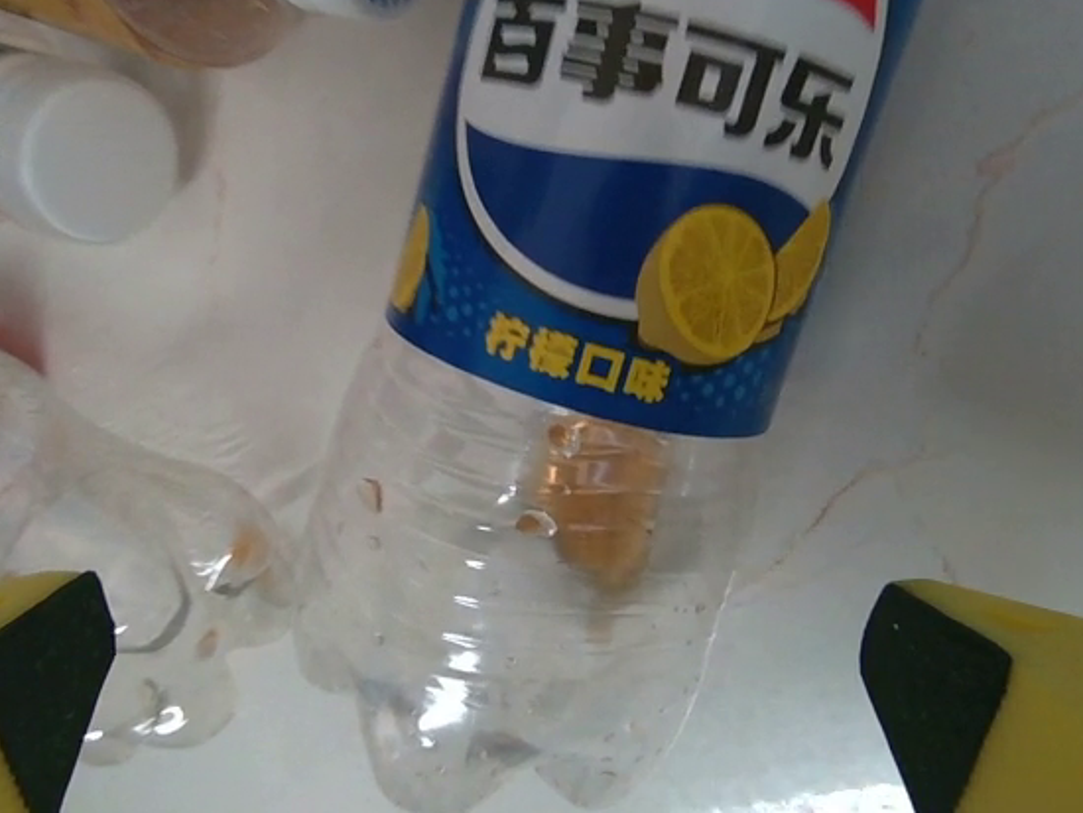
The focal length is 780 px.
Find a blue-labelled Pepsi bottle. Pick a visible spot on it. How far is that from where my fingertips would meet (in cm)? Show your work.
Where the fingertips would meet: pixel (487, 616), depth ≈ 9.4 cm
Blue-labelled Pepsi bottle: pixel (684, 34), depth ≈ 8.0 cm
Ahead = object depth - fingertip depth = 8.0 - 9.4 = -1.4 cm
Right of the fingertips ≈ 2.0 cm
Down from the fingertips ≈ -6.5 cm
Distance = sqrt(ahead^2 + right^2 + down^2) = sqrt((-1.4)^2 + 2.0^2 + (-6.5)^2) = 6.9 cm
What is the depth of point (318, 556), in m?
0.111
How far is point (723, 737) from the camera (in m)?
0.139
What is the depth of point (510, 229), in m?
0.088
